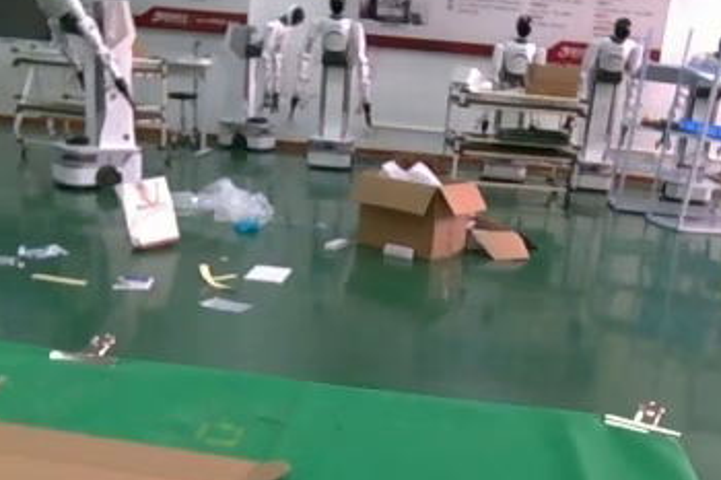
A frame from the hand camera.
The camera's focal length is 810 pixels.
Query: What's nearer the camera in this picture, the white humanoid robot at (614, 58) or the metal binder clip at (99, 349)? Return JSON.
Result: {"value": "metal binder clip"}
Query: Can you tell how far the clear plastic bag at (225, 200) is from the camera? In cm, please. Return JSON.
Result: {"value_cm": 501.1}
